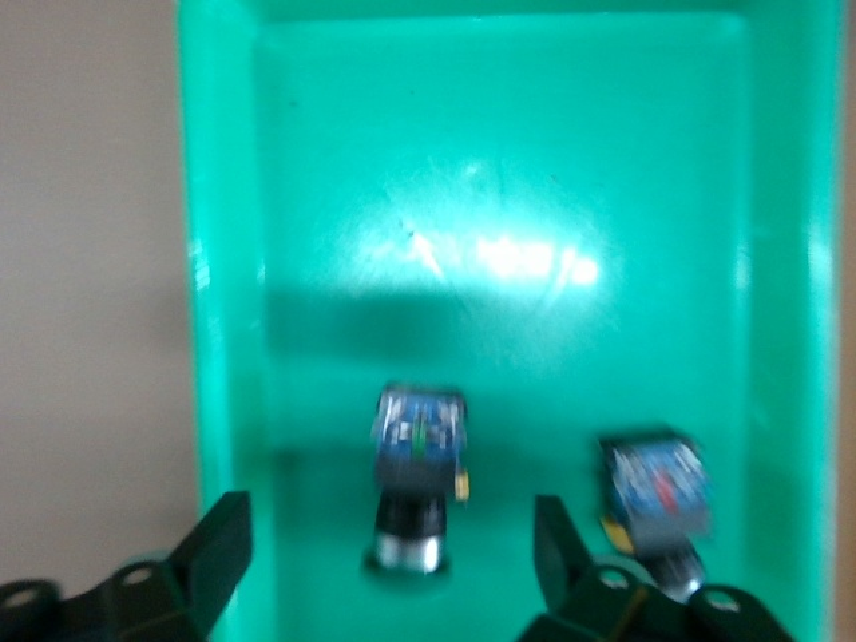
1. Tell me whether the green tray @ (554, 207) is left or right of the end effector.
right
2. How much further along its pointing direction must the tool tip go to reach the level of the green tray in centimeters? Leave out the unit.
7.3
